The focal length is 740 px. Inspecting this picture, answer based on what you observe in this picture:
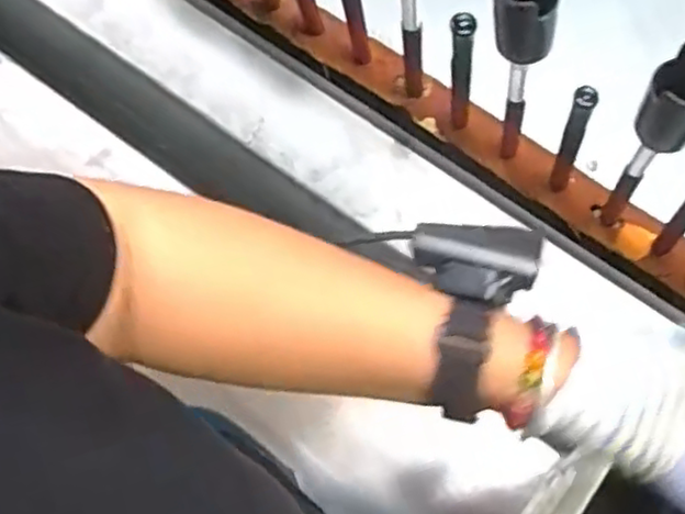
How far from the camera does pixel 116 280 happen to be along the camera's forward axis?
1.159 feet

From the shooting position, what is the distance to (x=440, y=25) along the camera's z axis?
78.4cm

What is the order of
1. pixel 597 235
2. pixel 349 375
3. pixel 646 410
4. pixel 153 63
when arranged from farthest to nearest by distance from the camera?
pixel 153 63 > pixel 597 235 > pixel 349 375 > pixel 646 410

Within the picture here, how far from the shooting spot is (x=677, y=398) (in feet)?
1.13

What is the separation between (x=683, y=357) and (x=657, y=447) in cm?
4.7

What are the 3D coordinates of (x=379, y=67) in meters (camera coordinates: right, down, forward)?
(0.036, -0.179, 0.705)

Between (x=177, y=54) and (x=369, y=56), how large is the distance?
0.20 m

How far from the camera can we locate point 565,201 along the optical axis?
629mm

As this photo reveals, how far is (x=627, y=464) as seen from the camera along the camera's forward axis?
0.35 m

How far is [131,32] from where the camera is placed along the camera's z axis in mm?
783

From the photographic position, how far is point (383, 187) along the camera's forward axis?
0.68 m

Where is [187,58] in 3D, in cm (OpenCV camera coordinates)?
(-15.1, -19.7, 77.1)

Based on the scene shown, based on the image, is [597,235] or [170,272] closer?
[170,272]

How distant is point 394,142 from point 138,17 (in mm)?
298

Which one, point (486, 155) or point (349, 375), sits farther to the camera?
point (486, 155)

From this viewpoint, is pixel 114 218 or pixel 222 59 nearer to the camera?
pixel 114 218

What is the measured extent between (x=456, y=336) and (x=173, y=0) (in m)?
0.56

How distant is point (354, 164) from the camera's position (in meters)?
0.69

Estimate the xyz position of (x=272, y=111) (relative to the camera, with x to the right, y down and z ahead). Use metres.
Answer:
(-0.064, -0.140, 0.732)

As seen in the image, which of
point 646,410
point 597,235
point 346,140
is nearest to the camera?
point 646,410

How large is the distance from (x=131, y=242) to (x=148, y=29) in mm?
486

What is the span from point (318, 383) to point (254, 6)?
1.519ft

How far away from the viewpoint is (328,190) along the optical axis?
69.3cm
